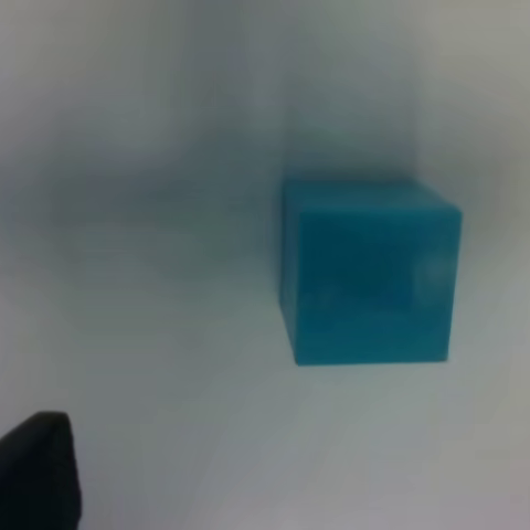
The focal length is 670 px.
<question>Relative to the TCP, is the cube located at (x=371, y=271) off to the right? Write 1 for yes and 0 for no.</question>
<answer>1</answer>
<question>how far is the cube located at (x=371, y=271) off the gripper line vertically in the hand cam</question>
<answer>Go 1.3 centimeters up.</answer>
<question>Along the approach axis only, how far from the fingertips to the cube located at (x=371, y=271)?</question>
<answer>Approximately 4.6 centimeters.</answer>
